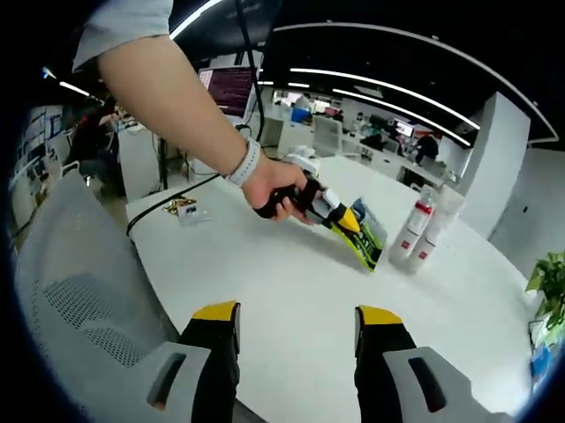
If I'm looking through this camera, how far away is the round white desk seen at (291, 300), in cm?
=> 23.5 cm.
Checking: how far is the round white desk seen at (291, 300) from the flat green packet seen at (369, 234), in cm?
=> 17.7 cm.
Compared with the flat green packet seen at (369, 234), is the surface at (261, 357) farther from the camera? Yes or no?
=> No.
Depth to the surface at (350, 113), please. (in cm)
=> 474.7 cm.
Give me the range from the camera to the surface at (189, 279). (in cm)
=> 21.8 cm.
